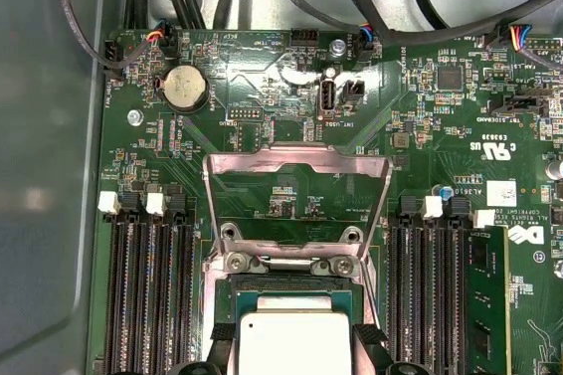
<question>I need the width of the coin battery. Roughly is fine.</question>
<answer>0.02 meters</answer>
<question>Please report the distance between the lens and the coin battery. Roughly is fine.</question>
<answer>0.18 meters</answer>
